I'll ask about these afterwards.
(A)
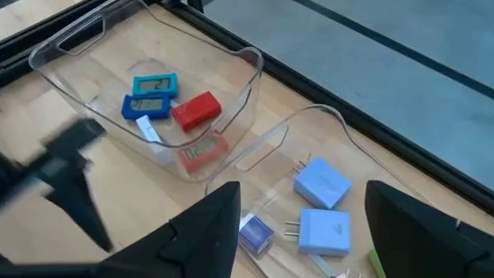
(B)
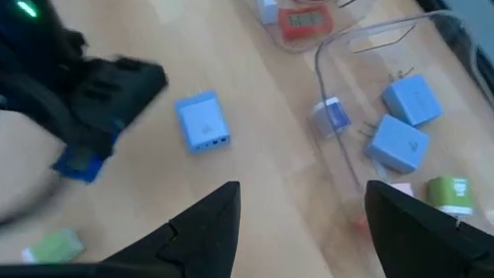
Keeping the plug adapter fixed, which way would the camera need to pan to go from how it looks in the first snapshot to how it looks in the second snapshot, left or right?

right

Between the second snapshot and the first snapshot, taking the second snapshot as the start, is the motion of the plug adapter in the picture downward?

yes

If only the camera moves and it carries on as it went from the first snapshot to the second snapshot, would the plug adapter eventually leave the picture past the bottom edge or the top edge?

the top edge

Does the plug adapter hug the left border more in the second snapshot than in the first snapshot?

yes

